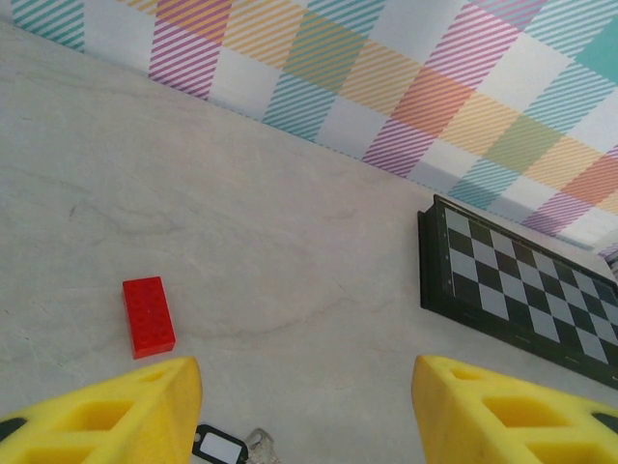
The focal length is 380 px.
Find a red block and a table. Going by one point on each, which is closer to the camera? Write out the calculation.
Red block: at (148, 315), depth ≈ 31.2 cm
Table: at (289, 241), depth ≈ 45.2 cm
Comparison: 31.2 < 45.2
Closer: red block
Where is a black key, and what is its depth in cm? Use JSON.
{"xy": [220, 446], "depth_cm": 29.1}
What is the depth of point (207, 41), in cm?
50.3
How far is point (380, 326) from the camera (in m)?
0.43
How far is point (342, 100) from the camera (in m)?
0.56
